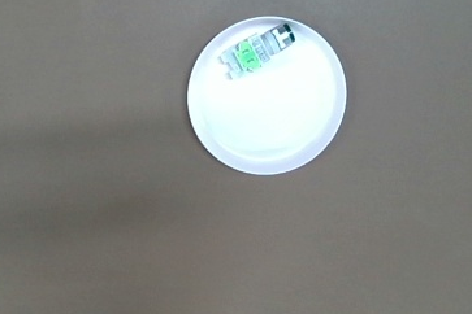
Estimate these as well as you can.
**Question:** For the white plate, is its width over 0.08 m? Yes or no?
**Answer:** yes

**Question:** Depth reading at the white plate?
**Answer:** 0.604 m

